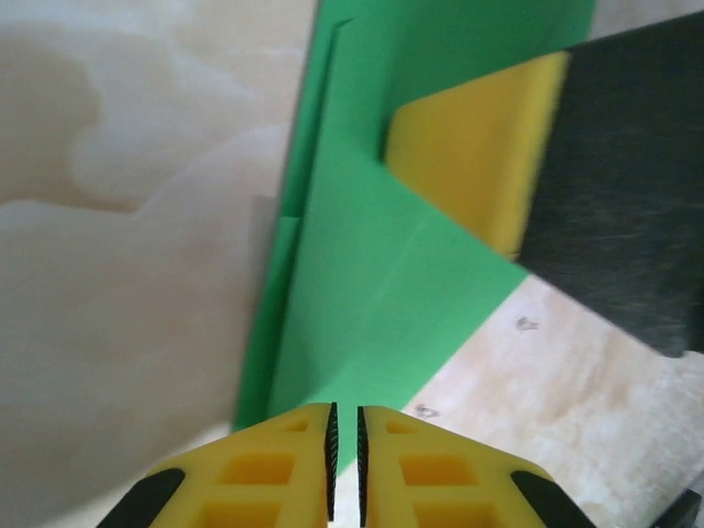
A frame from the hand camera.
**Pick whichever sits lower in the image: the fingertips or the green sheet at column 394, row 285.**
the fingertips

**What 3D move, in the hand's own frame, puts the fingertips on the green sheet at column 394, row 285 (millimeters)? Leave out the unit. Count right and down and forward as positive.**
12, -16, 34

